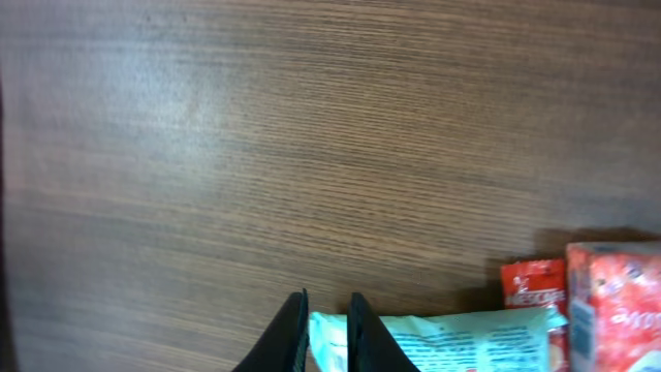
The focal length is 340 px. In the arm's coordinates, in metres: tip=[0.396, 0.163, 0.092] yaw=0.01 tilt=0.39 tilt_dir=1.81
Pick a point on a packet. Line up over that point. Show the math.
Packet: pixel (533, 278)
Going straight down, the gripper lands at: (343, 236)
Error right in the picture ≈ 0.103 m
Error up in the picture ≈ -0.018 m
Picture right, in the arm's axes = (cos(yaw), sin(yaw)) = (cos(0.01), sin(0.01)) = (1.000, 0.010)
Picture up, in the arm's axes = (-sin(yaw), cos(yaw)) = (-0.010, 1.000)
Move = error right * picture right + error up * picture up = 0.103 * (1.000, 0.010) + (-0.018) * (-0.010, 1.000) = (0.103, -0.017) m
New position = tip + move = (0.396, 0.163) + (0.103, -0.017) = (0.499, 0.146) m
Length of the move = sqrt(0.103^2 + (-0.017)^2) = 0.104 m
Lined up before the move (within 0.02 m)? 0.104 >= 0.02, so no
